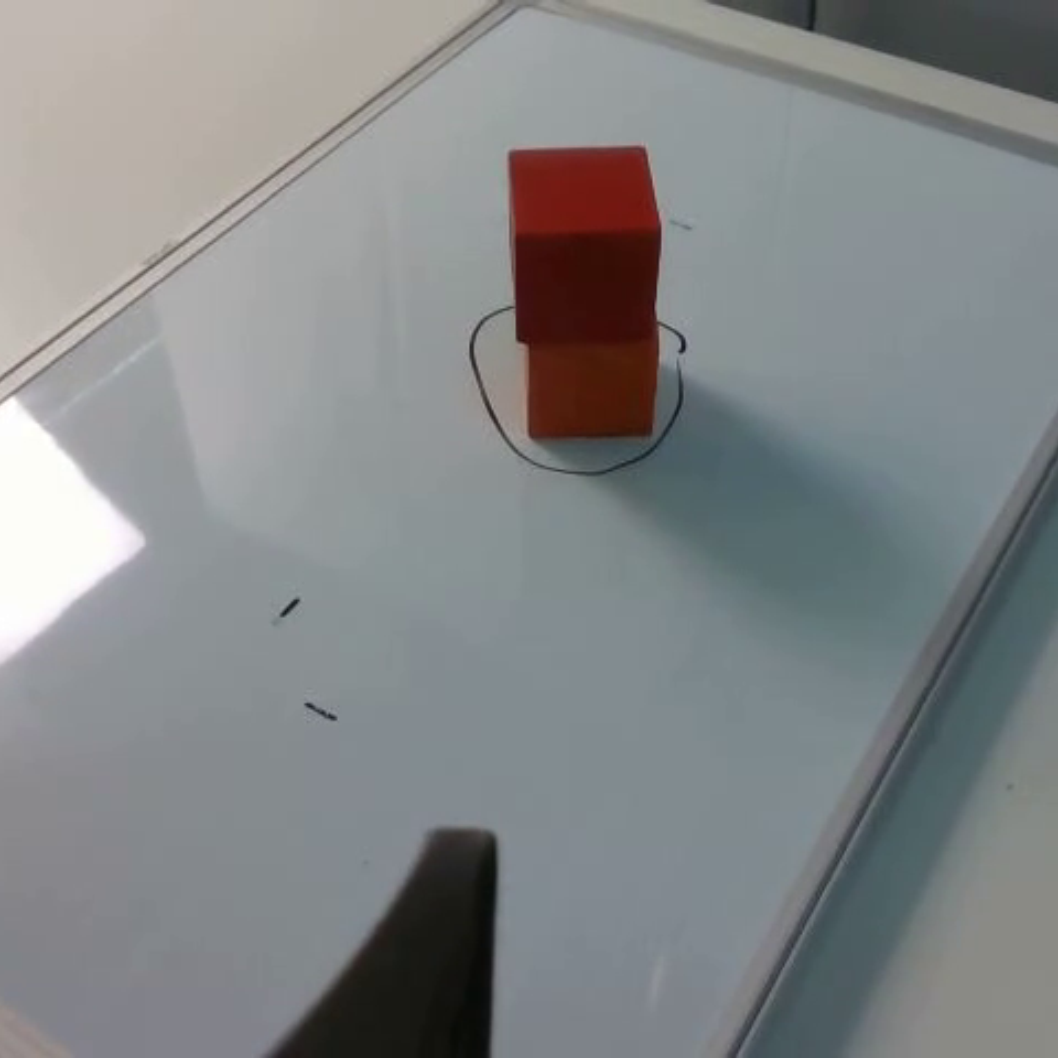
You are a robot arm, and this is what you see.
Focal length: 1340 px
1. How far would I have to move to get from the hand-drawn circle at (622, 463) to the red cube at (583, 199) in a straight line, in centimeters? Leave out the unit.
10.5
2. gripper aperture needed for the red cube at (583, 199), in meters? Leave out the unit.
0.050
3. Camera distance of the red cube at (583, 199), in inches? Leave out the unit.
18.3
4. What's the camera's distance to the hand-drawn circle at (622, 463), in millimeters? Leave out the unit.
523
